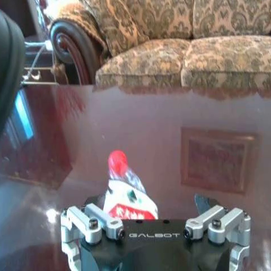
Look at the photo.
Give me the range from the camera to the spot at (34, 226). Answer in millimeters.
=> 318 millimeters.
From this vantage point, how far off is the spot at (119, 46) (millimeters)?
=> 1266 millimeters.
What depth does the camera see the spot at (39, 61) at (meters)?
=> 1.436 meters.
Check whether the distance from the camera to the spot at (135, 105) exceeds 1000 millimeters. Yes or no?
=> No.
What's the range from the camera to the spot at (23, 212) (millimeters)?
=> 341 millimeters.
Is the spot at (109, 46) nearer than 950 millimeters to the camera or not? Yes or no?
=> No.
